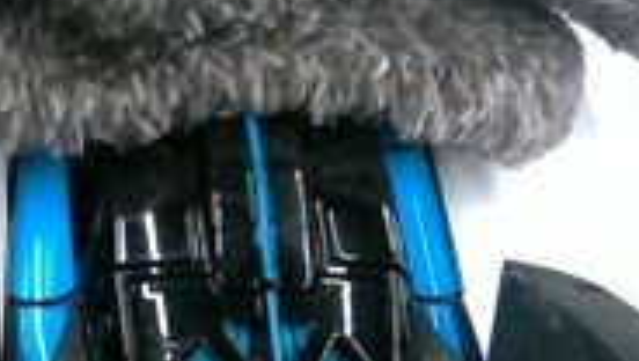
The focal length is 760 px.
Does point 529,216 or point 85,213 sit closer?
point 85,213

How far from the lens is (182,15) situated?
98mm

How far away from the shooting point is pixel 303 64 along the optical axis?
0.101 metres

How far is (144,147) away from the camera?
87mm

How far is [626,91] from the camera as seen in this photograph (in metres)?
0.179

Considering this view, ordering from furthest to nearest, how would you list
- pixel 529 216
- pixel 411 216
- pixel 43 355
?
pixel 529 216 → pixel 411 216 → pixel 43 355

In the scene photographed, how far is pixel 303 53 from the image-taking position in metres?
0.104

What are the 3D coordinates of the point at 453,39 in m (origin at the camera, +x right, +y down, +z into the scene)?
(0.018, -0.020, 0.115)

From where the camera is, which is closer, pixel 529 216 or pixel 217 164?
pixel 217 164

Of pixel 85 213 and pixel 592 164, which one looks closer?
pixel 85 213

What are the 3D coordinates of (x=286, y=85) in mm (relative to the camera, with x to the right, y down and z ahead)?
(-4, -11, 92)

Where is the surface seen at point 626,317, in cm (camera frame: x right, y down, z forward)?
(3.1, 1.5, 8.5)

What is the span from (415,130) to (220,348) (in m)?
0.036

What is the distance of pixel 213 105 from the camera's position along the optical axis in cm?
8.5

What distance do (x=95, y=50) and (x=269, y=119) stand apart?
25mm

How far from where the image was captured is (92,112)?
0.094m

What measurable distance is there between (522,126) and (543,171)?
0.139 ft

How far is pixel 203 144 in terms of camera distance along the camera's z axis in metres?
0.087

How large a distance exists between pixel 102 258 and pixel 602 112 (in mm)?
125

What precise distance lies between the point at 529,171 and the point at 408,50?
5.9 cm

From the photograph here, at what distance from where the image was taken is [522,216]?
0.501ft

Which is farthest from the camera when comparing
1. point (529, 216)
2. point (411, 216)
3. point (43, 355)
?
point (529, 216)
